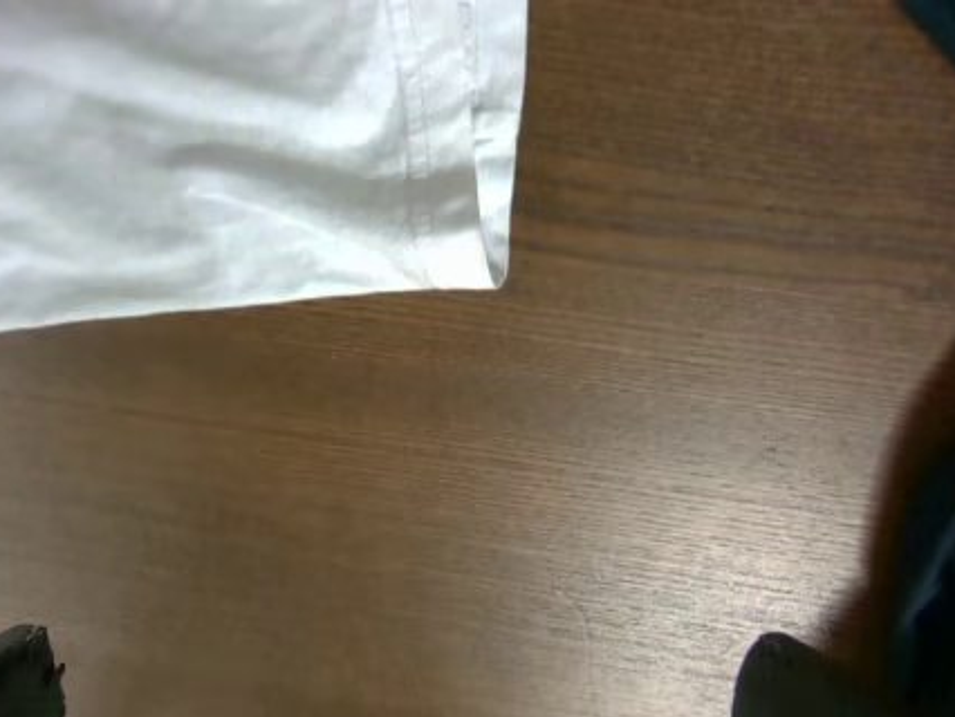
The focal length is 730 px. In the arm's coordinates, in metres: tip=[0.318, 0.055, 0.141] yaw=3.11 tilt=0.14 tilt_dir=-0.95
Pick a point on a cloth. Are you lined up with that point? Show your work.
Cloth: at (7, 164)
Spot straight below the gripper: (440, 365)
Error right in the image: about -0.140 m
Error up in the image: about 0.063 m
Image right, in the arm's axes = (cos(yaw), sin(yaw)) = (cos(3.11), sin(3.11)) = (-1.000, 0.032)
Image up, in the arm's axes = (-sin(yaw), cos(yaw)) = (-0.032, -1.000)
Move = error right * image right + error up * image up = -0.140 * (-1.000, 0.032) + 0.063 * (-0.032, -1.000) = (0.138, -0.067) m
Target = tip + move = (0.318, 0.055) + (0.138, -0.067) = (0.456, -0.012) m
Length of the move = sqrt(0.138^2 + (-0.067)^2) = 0.153 m
Lined up (within 0.02 m)? 0.153 >= 0.02, so no
